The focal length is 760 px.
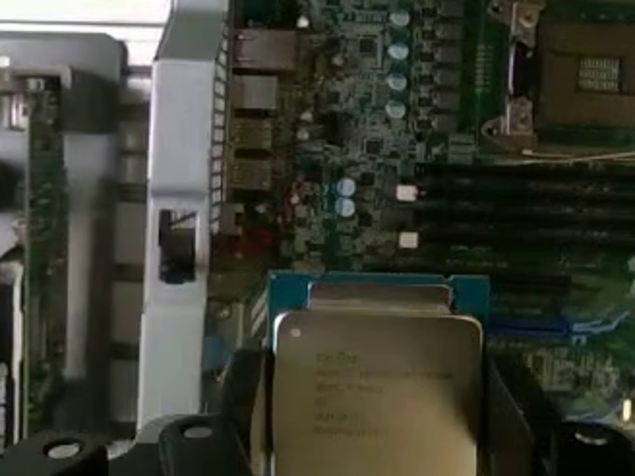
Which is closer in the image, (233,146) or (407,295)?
(407,295)

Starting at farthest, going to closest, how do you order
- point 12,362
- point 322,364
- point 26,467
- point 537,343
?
1. point 537,343
2. point 12,362
3. point 322,364
4. point 26,467

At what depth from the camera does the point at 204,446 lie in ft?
0.335

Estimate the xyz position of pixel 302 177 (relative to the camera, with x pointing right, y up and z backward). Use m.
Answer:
(-0.007, 0.029, -0.351)

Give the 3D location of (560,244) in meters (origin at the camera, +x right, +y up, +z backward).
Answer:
(0.112, -0.003, -0.353)

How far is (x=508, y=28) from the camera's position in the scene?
13.46 inches

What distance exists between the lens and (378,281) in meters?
0.149

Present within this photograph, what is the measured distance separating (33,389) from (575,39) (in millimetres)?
278

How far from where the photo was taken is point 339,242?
0.356m

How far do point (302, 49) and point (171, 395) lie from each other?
191mm

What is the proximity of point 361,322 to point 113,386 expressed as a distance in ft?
0.865

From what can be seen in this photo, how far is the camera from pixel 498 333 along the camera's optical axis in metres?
0.355

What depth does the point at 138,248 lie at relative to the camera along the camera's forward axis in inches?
14.83

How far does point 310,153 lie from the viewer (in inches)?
13.78

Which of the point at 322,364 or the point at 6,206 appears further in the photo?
the point at 6,206

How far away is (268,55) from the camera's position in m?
0.319

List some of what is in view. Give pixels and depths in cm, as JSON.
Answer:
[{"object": "cpu", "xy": [376, 405], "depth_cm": 14.1}]

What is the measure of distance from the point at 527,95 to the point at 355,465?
244 millimetres
